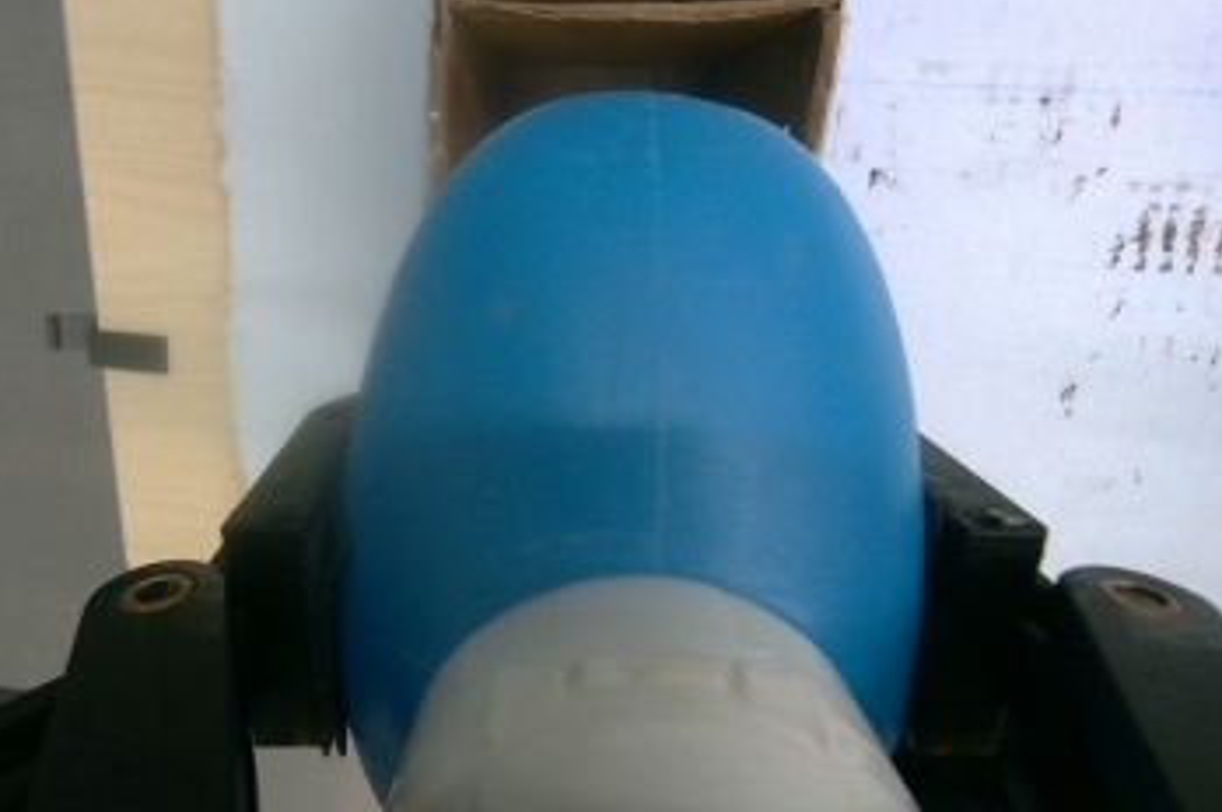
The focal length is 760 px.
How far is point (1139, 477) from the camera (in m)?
0.38
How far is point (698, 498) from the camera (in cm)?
6.7
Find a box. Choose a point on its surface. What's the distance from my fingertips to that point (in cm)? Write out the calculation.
Where the fingertips would meet: pixel (583, 443), depth ≈ 11.4 cm
Box: pixel (723, 36), depth ≈ 20.7 cm
Forward = object depth - fingertip depth = 20.7 - 11.4 = 9.3 cm
Right of the fingertips ≈ 4.6 cm
Down from the fingertips ≈ -10.5 cm
Total distance = sqrt(forward^2 + right^2 + down^2) = sqrt(9.3^2 + 4.6^2 + (-10.5)^2) = 14.8 cm
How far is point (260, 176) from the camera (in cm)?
37.1
